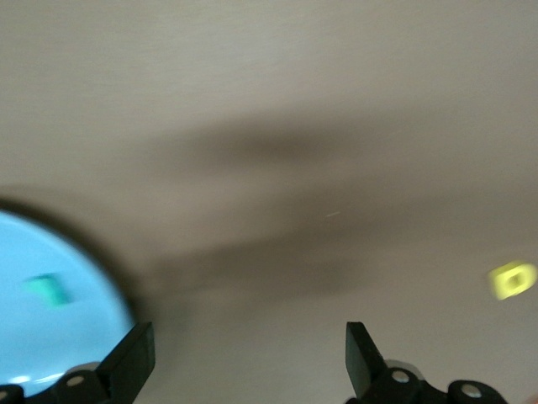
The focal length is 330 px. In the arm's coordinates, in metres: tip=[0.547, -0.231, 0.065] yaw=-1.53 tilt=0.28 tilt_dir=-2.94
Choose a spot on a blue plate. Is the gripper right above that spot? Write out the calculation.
Blue plate: at (64, 315)
Where the gripper would land: (252, 257)
Offset right in the image ≈ -0.137 m
Offset up in the image ≈ -0.037 m
Image right, in the arm's axes = (cos(yaw), sin(yaw)) = (cos(-1.53), sin(-1.53)) = (0.041, -0.999)
Image up, in the arm's axes = (-sin(yaw), cos(yaw)) = (0.999, 0.041)
Move = offset right · image right + offset up · image up = -0.137 · (0.041, -0.999) + (-0.037) · (0.999, 0.041) = (-0.043, 0.135) m
Target = tip + move = (0.547, -0.231) + (-0.043, 0.135) = (0.504, -0.096) m
Distance to move = √((-0.043)² + 0.135²) = 0.142 m
Lined up (within 0.02 m)? 0.142 ≥ 0.02, so no
